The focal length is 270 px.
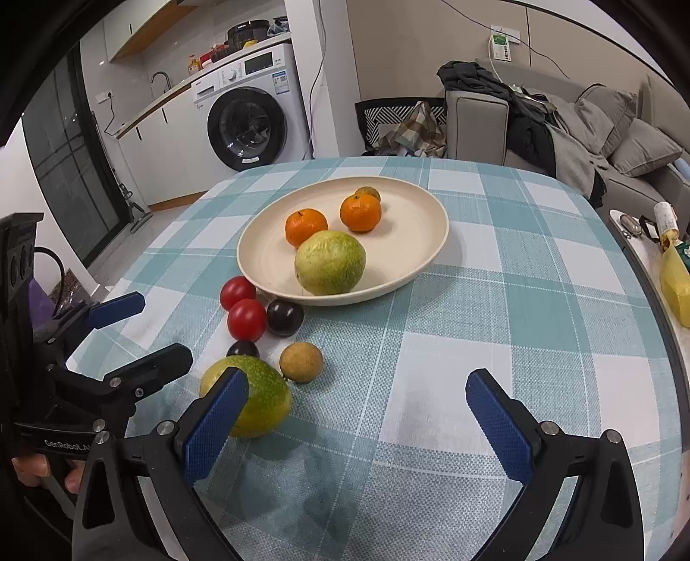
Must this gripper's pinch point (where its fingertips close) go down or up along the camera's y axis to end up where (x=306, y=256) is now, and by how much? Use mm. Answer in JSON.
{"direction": "up", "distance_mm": 63}

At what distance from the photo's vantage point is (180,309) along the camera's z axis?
21.8 centimetres

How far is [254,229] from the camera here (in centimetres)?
25.6

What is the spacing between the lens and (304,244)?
0.568 ft

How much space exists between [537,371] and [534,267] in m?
0.103

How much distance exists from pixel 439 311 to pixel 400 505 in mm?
128

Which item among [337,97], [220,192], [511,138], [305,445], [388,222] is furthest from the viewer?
[337,97]

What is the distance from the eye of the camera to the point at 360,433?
0.131 meters

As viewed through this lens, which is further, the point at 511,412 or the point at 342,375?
the point at 342,375

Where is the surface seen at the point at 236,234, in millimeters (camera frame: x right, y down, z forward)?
(-149, -79, 295)

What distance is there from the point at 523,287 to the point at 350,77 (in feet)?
4.626

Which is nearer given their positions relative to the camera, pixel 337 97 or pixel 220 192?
pixel 220 192

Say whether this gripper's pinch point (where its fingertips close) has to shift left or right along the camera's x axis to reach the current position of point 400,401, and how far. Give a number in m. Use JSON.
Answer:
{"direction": "right", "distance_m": 0.024}

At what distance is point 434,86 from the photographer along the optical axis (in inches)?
41.16

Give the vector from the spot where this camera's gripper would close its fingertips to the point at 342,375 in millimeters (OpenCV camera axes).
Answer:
(-10, 11, 28)

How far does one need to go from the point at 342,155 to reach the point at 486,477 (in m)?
1.281

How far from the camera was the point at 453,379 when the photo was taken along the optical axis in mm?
145

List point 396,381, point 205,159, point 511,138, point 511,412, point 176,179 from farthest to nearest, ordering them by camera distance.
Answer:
point 176,179 → point 205,159 → point 511,138 → point 396,381 → point 511,412

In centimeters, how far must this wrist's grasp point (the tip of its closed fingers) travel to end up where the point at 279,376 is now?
4.2

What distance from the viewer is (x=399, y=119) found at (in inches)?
48.18

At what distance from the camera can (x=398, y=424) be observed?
132mm

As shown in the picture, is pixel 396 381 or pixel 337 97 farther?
pixel 337 97

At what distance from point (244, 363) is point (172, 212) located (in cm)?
201.1

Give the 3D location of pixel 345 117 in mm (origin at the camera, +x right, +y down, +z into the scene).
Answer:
(-56, -879, 1065)

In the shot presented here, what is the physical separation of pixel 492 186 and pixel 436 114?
123.5cm

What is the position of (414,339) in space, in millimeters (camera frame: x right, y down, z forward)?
(37, 27, 168)

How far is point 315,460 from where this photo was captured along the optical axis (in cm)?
12.2
